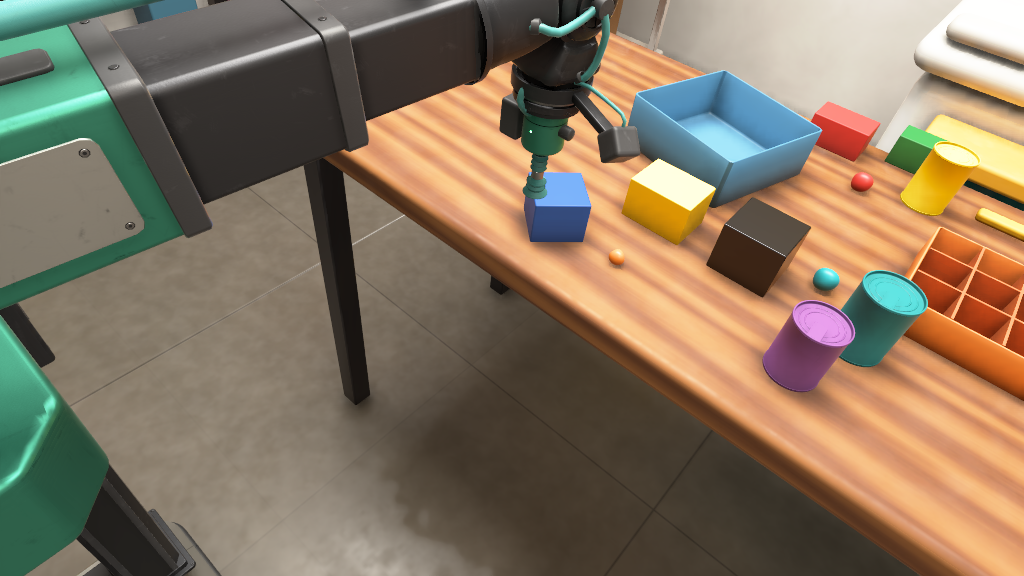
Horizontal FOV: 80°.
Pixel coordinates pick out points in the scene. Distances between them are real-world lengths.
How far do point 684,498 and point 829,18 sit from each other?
2.067 meters

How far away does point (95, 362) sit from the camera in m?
1.569

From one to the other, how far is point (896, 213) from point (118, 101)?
974 millimetres

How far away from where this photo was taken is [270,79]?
0.326 metres

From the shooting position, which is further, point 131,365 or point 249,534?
point 131,365

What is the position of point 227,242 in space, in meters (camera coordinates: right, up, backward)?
(-0.900, 0.144, -1.918)

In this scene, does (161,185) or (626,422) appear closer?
(161,185)

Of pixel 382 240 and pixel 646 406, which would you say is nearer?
pixel 646 406

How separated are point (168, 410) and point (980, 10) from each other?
80.36 inches

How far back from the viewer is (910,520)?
0.558 m

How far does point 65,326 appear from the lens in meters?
1.638

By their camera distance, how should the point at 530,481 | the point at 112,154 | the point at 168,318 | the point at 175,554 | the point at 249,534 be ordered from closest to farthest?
the point at 112,154 < the point at 175,554 < the point at 249,534 < the point at 530,481 < the point at 168,318

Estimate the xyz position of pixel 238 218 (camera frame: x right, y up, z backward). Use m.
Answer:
(-0.902, 0.229, -2.001)

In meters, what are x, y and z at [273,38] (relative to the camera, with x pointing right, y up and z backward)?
(-0.129, 0.135, -0.328)

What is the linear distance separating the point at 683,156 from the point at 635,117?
0.353 feet

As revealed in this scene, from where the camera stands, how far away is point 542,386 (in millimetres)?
1654

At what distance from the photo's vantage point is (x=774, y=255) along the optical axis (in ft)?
2.306

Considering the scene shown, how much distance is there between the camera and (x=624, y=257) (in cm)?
75.3

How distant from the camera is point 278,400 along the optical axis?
5.068ft

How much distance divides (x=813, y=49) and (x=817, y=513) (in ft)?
6.418

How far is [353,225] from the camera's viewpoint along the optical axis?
2032 mm

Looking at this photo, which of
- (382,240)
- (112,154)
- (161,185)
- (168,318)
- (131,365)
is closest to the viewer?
(112,154)

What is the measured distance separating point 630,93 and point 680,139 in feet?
0.830
